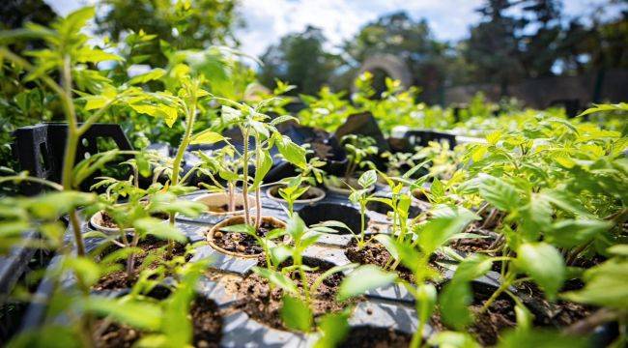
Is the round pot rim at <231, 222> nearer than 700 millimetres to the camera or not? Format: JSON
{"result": true}
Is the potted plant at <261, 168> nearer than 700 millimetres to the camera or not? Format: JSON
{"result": true}
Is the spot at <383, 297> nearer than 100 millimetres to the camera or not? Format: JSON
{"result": false}
